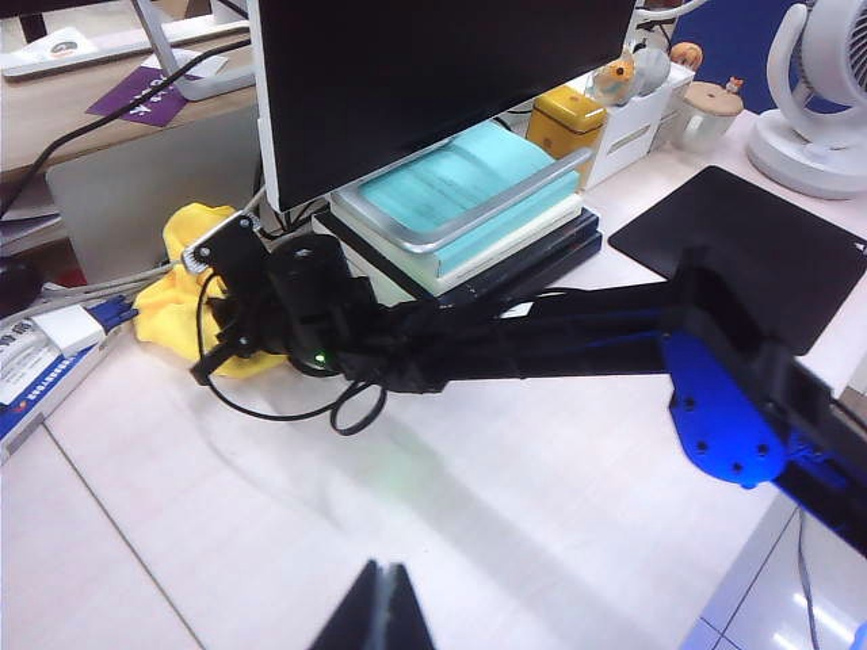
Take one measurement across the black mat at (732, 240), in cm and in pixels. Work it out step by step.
Real span ~ 27.1 cm
Edge pixels: (662, 199), (841, 304)
Apparent span = sqrt((841 - 662)**2 + (304 - 199)**2) = 208 px
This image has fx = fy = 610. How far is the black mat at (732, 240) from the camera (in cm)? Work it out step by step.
Depth = focal length * real span / apparent span = 610 * 27.1 / 208 = 79.5 cm
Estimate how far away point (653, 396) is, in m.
0.644
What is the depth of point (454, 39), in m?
0.529
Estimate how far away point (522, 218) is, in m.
0.696
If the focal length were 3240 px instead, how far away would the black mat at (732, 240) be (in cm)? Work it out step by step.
Depth = focal length * real span / apparent span = 3240 * 27.1 / 208 = 422.1 cm
